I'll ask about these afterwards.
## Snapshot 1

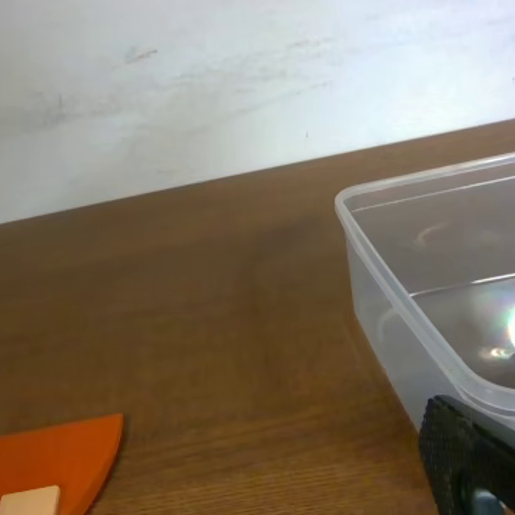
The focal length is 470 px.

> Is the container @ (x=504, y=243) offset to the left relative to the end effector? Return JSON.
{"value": false}
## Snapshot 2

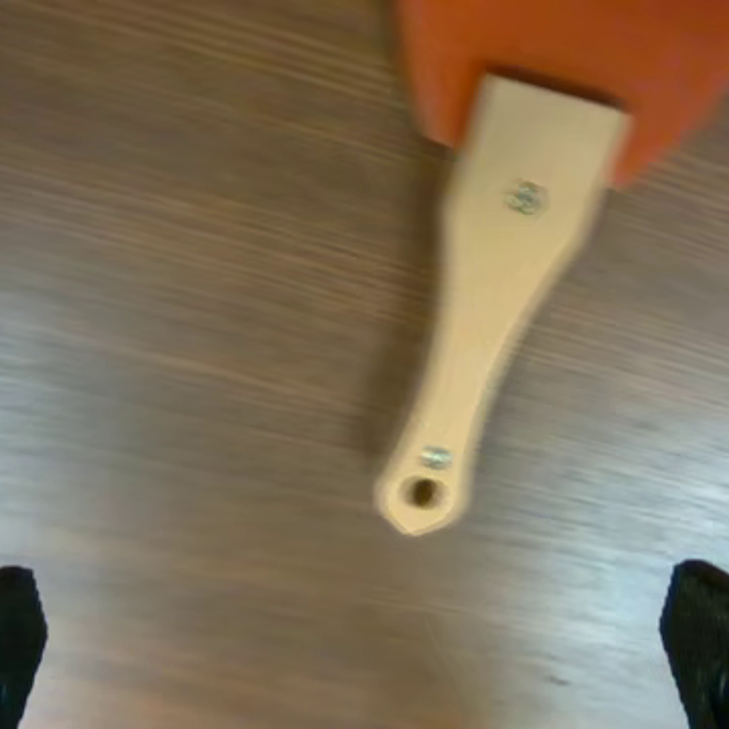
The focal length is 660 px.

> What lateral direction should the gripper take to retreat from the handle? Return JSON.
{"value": "left"}
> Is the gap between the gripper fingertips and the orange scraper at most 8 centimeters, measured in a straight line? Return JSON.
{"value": false}
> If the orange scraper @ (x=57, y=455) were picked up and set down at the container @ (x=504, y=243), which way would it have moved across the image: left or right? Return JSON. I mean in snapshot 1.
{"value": "right"}
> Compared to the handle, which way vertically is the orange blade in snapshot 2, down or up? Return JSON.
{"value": "up"}
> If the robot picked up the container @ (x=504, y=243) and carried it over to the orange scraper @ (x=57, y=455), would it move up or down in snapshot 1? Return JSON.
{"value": "down"}
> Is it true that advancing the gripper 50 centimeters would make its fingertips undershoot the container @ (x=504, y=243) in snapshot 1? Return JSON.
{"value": false}
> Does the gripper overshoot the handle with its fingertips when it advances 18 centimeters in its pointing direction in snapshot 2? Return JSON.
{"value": true}
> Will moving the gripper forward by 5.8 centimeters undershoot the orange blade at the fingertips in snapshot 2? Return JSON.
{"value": true}
